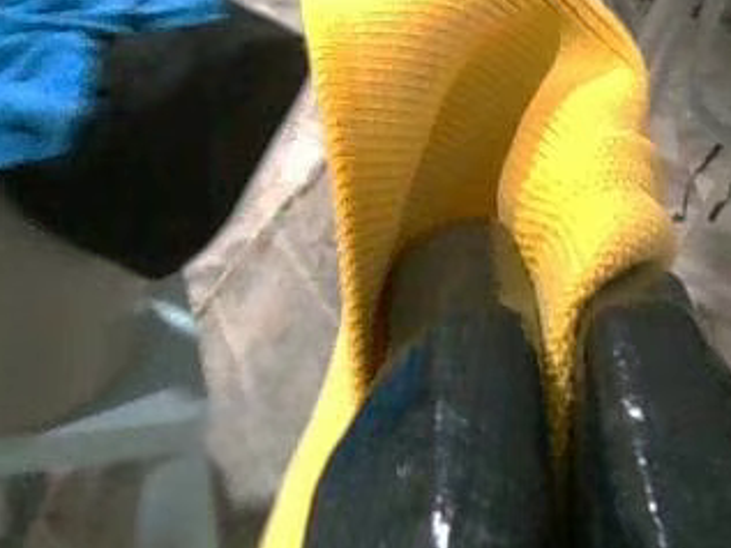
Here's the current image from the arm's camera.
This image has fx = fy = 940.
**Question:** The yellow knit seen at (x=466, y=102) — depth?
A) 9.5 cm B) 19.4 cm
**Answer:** A)

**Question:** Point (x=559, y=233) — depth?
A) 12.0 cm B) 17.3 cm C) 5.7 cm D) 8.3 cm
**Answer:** D)

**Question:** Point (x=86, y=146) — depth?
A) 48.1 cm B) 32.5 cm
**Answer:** A)

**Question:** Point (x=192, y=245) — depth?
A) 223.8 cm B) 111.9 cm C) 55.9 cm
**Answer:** C)

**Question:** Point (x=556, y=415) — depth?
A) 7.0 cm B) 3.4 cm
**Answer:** A)

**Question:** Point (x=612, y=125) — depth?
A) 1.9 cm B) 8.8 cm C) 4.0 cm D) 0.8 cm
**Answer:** B)

